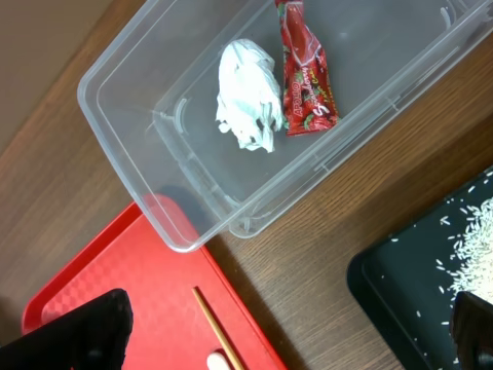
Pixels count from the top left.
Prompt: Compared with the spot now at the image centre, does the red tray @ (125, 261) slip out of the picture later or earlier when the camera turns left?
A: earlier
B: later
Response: B: later

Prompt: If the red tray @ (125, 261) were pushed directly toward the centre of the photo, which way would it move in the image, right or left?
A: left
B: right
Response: B: right

